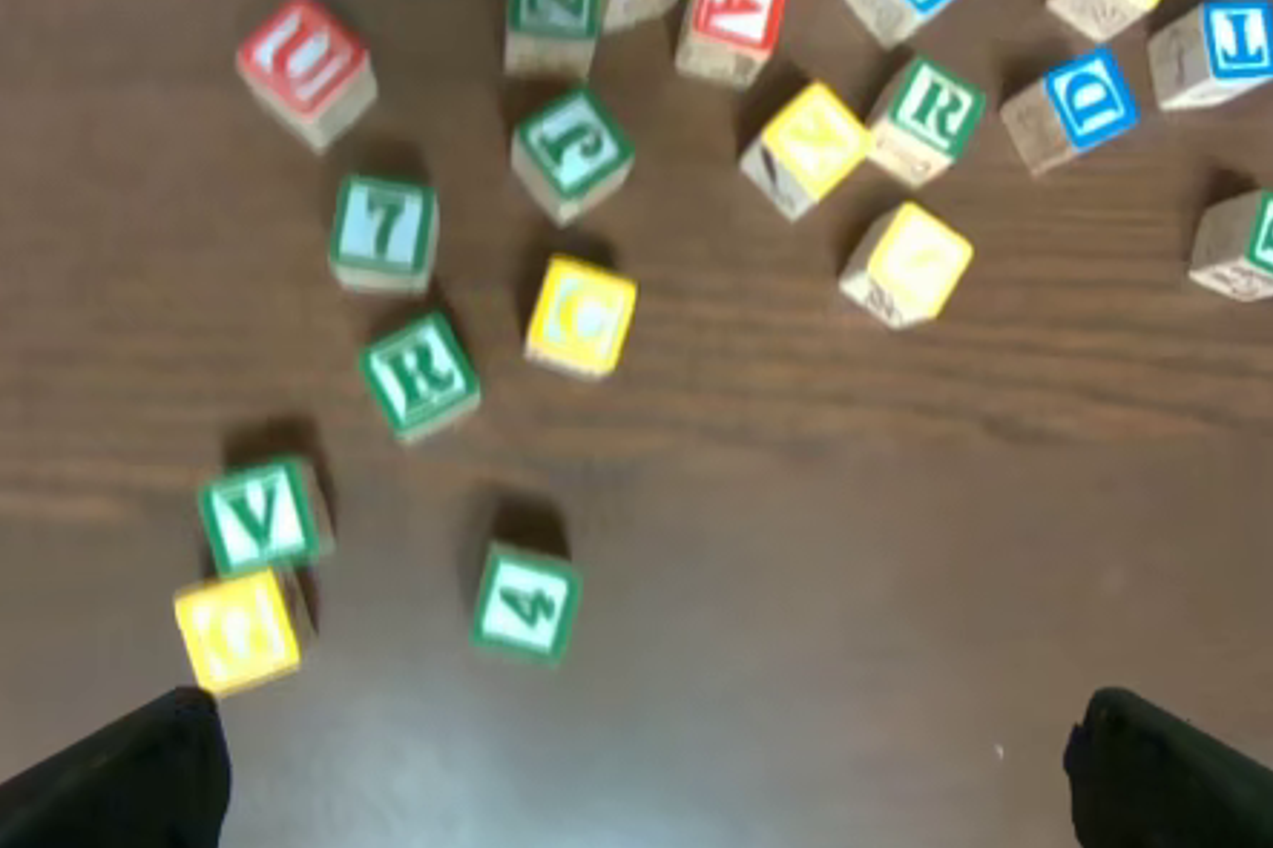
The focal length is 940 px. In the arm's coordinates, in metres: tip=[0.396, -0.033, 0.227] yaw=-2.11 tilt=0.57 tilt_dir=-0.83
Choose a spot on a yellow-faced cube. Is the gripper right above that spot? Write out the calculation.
Yellow-faced cube: pixel (587, 297)
Where the gripper would land: (520, 571)
Gap right in the picture ≈ 0.020 m
Gap up in the picture ≈ 0.089 m
Picture right, in the arm's axes = (cos(yaw), sin(yaw)) = (cos(-2.11), sin(-2.11)) = (-0.513, -0.858)
Picture up, in the arm's axes = (-sin(yaw), cos(yaw)) = (0.858, -0.513)
Move = gap right * picture right + gap up * picture up = 0.020 * (-0.513, -0.858) + 0.089 * (0.858, -0.513) = (0.066, -0.063) m
Target = tip + move = (0.396, -0.033) + (0.066, -0.063) = (0.462, -0.096) m
Distance to move = sqrt(0.066^2 + (-0.063)^2) = 0.091 m
Lined up (within 0.02 m)? 0.091 >= 0.02, so no
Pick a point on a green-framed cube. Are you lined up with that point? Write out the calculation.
Green-framed cube: pixel (420, 378)
Where the gripper would land: (520, 571)
Gap right in the picture ≈ -0.032 m
Gap up in the picture ≈ 0.061 m
Picture right, in the arm's axes = (cos(yaw), sin(yaw)) = (cos(-2.11), sin(-2.11)) = (-0.513, -0.858)
Picture up, in the arm's axes = (-sin(yaw), cos(yaw)) = (0.858, -0.513)
Move = gap right * picture right + gap up * picture up = -0.032 * (-0.513, -0.858) + 0.061 * (0.858, -0.513) = (0.069, -0.004) m
Target = tip + move = (0.396, -0.033) + (0.069, -0.004) = (0.465, -0.037) m
Distance to move = sqrt(0.069^2 + (-0.004)^2) = 0.069 m
Lined up (within 0.02 m)? 0.069 >= 0.02, so no
